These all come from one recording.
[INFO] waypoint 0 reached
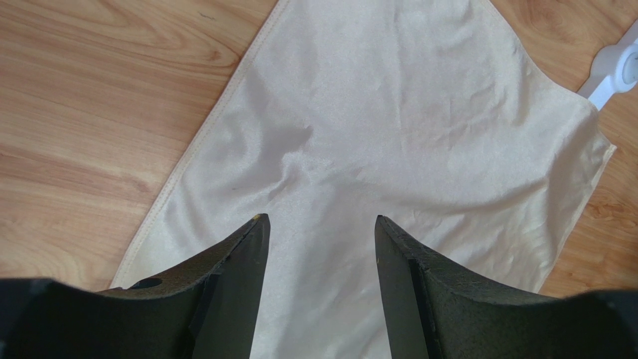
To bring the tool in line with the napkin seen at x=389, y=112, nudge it right.
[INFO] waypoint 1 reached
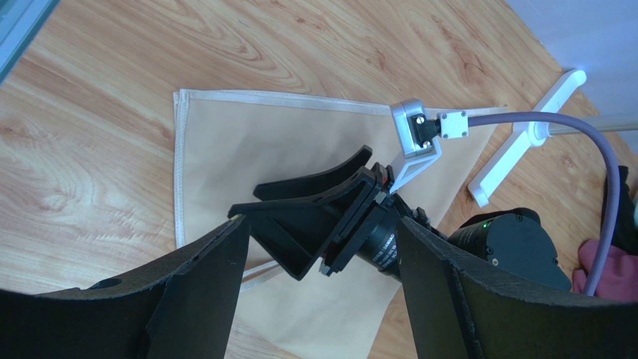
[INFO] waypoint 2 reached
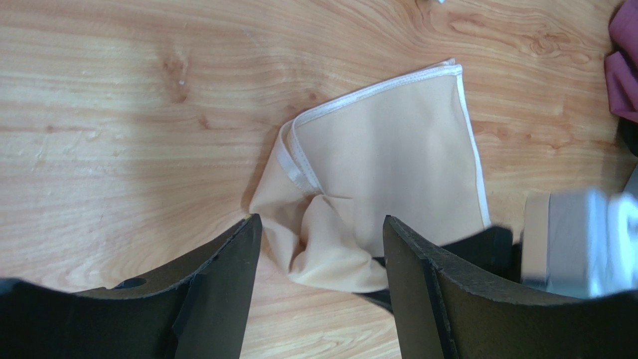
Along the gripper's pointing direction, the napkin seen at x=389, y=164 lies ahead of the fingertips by 4.2 inches.
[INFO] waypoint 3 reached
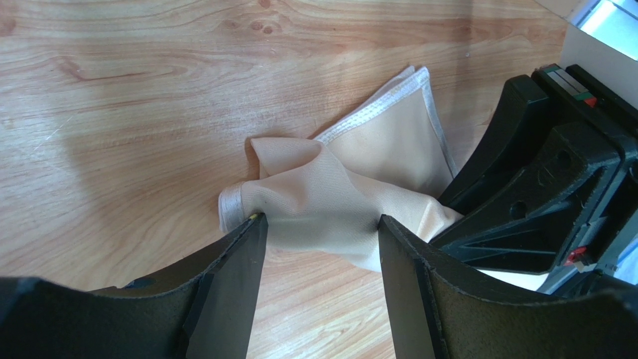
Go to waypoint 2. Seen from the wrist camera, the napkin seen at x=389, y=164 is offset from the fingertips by 2.2 inches to the right.
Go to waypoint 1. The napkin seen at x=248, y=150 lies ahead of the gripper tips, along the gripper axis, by 6.2 inches.
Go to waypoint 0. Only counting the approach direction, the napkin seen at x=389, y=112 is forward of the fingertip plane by 6.6 inches.
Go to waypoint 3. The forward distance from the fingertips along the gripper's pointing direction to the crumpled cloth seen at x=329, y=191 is 0.5 inches.
